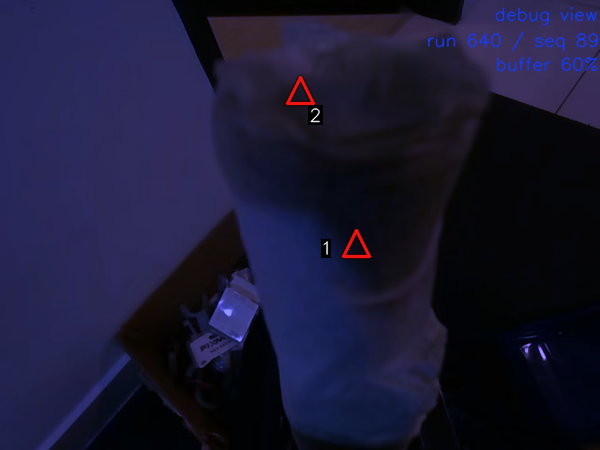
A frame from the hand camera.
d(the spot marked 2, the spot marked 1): 1.6in.
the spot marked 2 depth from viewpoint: 3.3in.
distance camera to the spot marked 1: 3.8in.
